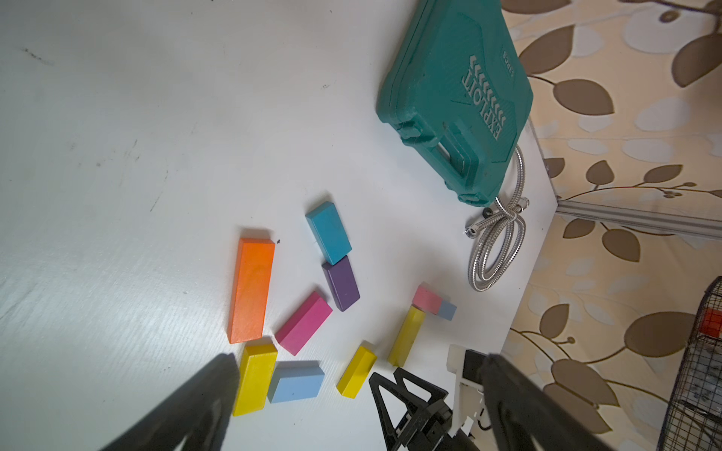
the small light blue block at pixel 447,310 less than 6.9 inches from the end effector fingertips
(A) No (B) Yes
Answer: (A)
